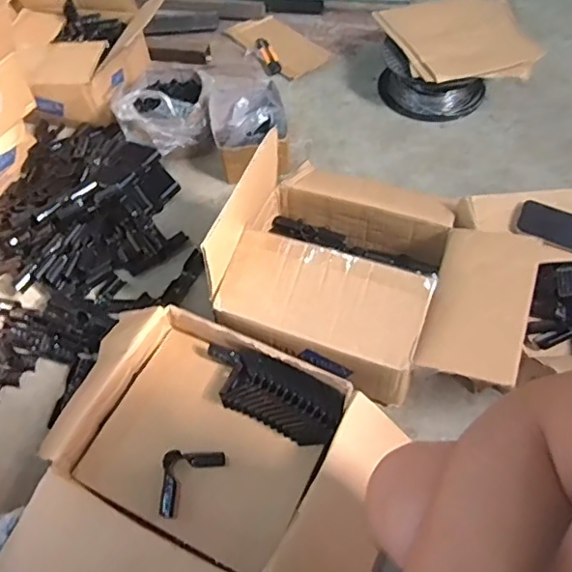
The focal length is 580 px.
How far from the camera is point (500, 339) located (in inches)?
30.96

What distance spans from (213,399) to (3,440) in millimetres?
367

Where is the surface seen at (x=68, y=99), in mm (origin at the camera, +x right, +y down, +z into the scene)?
(-479, -411, 1231)

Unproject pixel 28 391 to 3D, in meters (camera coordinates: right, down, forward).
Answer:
(-0.434, 0.177, 0.962)

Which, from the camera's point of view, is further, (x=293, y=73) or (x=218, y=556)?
(x=293, y=73)

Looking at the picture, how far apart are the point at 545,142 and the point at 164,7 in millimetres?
1006

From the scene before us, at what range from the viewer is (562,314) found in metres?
0.886

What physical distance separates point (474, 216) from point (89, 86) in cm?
85.5

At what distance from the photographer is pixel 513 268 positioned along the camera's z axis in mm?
850

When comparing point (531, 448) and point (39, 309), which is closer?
point (531, 448)

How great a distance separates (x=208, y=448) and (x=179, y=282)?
35.7 centimetres

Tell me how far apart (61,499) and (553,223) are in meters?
0.825

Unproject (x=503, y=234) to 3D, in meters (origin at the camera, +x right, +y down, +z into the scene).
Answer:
(0.341, -0.082, 0.912)

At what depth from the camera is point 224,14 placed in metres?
1.507

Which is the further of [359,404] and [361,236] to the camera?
[361,236]

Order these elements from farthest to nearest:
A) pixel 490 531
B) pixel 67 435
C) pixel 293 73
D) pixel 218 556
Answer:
pixel 293 73, pixel 67 435, pixel 218 556, pixel 490 531

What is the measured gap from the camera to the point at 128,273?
1.067 m

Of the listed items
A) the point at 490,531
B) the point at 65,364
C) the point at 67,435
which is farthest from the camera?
the point at 65,364

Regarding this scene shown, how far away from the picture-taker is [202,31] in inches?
58.35

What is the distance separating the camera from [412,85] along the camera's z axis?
1271 millimetres

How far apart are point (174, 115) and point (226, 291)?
0.477 m

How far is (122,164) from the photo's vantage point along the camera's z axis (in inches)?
46.05

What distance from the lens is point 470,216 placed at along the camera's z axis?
3.141 feet
